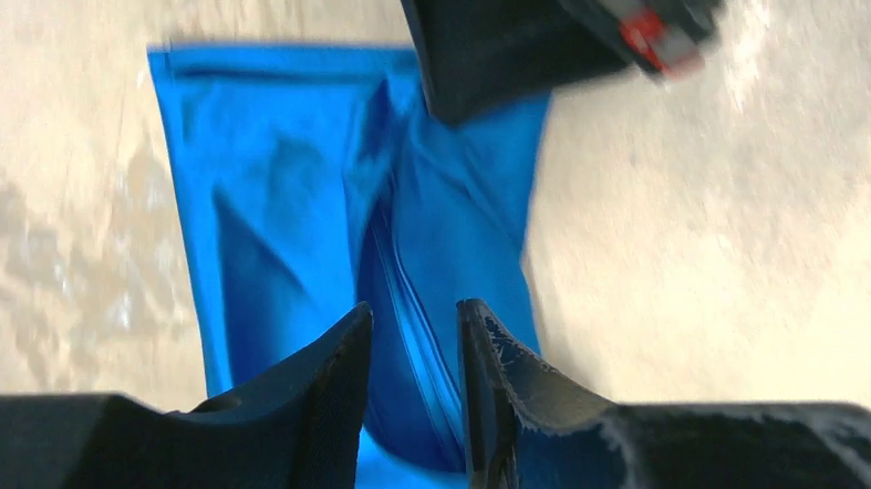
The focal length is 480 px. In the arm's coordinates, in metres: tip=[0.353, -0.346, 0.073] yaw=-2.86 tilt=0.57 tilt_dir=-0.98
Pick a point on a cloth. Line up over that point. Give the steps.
Cloth: pixel (352, 204)
Spot straight below the gripper: (451, 254)
Gap right in the image ~ -0.041 m
Gap up in the image ~ 0.020 m
Image right, in the arm's axes = (cos(yaw), sin(yaw)) = (cos(-2.86), sin(-2.86)) = (-0.961, -0.278)
Image up, in the arm's axes = (-sin(yaw), cos(yaw)) = (0.278, -0.961)
Move = gap right * image right + gap up * image up = -0.041 * (-0.961, -0.278) + 0.020 * (0.278, -0.961) = (0.045, -0.008) m
Target = tip + move = (0.353, -0.346) + (0.045, -0.008) = (0.398, -0.354) m
Length of the move = sqrt(0.045**2 + (-0.008)**2) = 0.046 m
Lined up before moving (within 0.02 m)? 0.046 >= 0.02, so no
